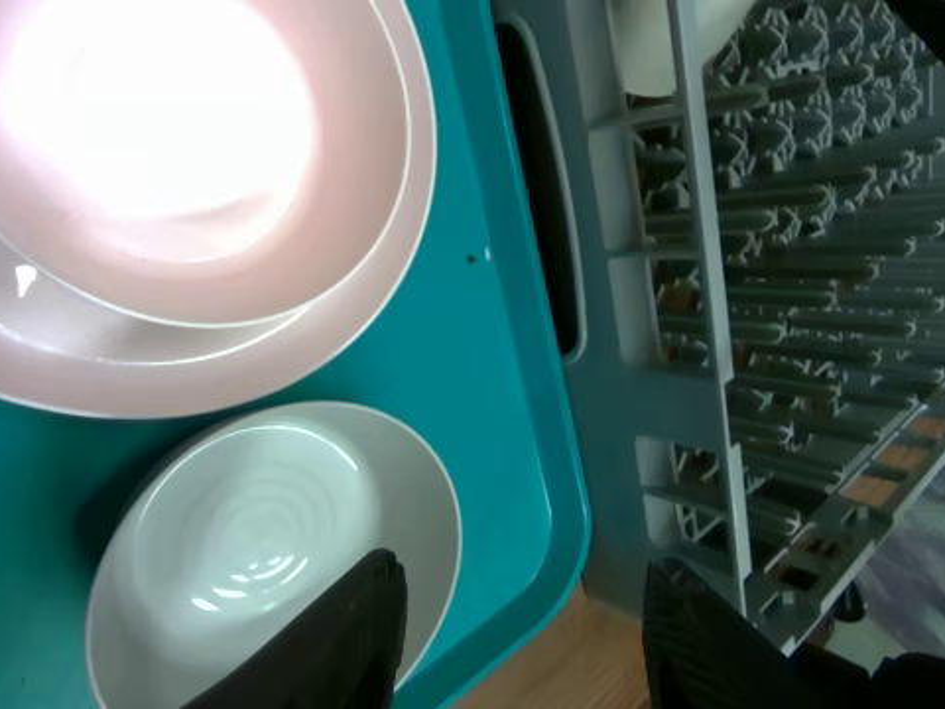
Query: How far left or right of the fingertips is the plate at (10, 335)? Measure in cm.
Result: Just about 13.9 cm left.
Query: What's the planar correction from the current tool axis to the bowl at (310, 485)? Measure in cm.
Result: Shift 8.3 cm left and 8.1 cm down.
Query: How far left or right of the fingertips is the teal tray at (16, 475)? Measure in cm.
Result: Just about 15.3 cm left.
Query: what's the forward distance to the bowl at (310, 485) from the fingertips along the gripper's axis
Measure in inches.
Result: About 5.1 in, forward only.
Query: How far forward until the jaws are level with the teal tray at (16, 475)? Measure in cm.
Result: Roughly 8.4 cm ahead of the tips.
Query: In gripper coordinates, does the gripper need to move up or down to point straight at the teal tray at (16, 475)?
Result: Move the gripper down.
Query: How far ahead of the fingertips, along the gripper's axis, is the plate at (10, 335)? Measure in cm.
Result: Around 8.5 cm forward.
